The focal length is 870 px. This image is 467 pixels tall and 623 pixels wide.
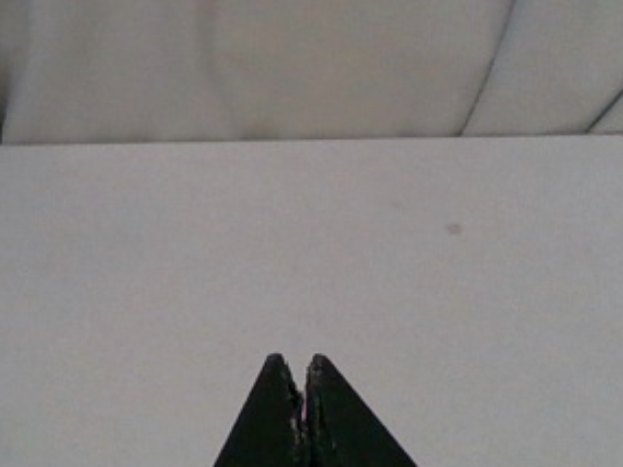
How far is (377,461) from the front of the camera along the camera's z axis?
0.08 metres

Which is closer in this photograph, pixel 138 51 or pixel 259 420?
pixel 259 420

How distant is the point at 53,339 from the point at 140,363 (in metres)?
0.04

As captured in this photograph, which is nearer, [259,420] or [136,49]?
[259,420]

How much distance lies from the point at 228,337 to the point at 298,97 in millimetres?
180

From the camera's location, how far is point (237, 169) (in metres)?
0.51

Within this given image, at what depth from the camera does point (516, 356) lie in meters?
0.41

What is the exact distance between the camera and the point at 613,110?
0.56 meters

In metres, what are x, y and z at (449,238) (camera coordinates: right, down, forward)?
(0.071, 0.002, 0.471)

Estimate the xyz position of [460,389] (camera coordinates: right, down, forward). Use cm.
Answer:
(6.2, 6.6, 38.5)

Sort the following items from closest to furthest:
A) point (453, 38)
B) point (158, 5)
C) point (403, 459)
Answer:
point (403, 459)
point (158, 5)
point (453, 38)

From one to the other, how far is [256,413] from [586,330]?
36.4 cm

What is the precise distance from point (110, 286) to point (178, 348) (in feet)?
0.17

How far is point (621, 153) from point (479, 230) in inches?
5.36

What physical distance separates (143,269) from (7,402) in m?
0.10

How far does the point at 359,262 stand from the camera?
0.45 metres

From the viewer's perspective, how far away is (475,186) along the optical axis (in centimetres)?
51.5

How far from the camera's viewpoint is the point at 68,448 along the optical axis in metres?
0.34

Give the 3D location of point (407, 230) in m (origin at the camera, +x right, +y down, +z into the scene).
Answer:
(0.050, -0.002, 0.475)

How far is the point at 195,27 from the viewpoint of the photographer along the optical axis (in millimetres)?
470

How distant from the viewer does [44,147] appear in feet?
1.69

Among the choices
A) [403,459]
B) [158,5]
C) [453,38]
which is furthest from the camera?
[453,38]

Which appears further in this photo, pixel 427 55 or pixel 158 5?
pixel 427 55
